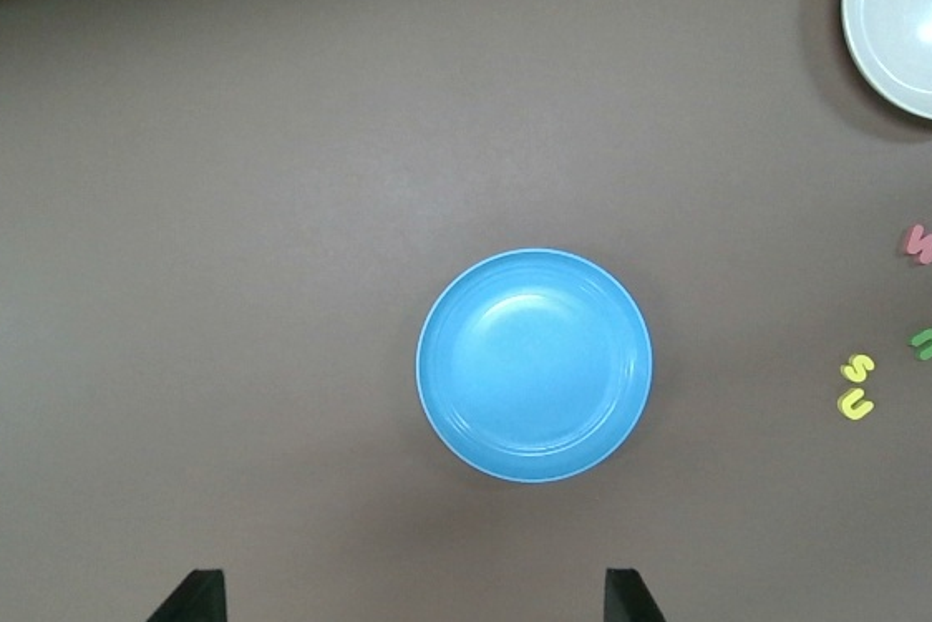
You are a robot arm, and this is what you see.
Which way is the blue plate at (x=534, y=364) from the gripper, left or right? Right for the blue plate at (x=534, y=364).
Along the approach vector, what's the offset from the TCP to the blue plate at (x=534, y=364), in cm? Estimated 39.2 centimetres.
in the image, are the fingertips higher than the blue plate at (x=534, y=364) No.
